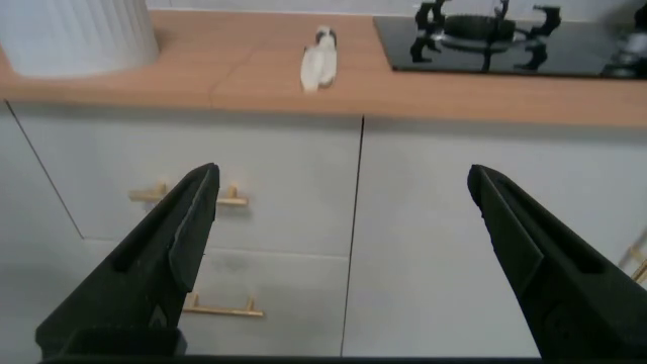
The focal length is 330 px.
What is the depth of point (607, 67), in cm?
39.8
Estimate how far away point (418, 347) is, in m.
0.60
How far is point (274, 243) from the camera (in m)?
0.45
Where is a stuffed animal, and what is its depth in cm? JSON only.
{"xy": [318, 62], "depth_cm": 36.3}
